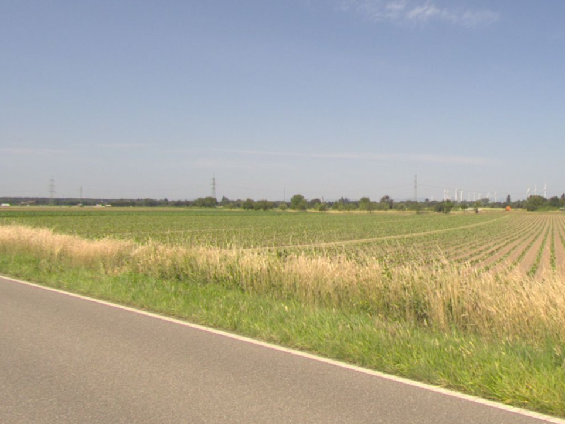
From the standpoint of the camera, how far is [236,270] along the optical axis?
36.2ft

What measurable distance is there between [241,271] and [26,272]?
5.01 meters

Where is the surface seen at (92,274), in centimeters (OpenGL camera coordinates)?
(-375, -122, -1277)

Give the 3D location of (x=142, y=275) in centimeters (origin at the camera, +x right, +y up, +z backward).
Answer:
(-279, -125, -1272)

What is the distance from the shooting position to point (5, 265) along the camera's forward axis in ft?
46.6

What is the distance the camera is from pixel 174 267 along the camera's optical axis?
1189cm

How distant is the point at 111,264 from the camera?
14873mm

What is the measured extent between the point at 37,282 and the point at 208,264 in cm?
350

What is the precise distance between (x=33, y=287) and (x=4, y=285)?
24.8 inches

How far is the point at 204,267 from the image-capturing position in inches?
442

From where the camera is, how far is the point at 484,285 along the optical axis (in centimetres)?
1392

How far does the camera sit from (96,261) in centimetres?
1443

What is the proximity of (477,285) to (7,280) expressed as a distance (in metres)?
10.3

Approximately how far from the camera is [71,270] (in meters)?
13.8

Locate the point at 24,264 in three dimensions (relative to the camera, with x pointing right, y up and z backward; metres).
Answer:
(-5.82, -1.14, -14.75)

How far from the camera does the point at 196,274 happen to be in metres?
11.6
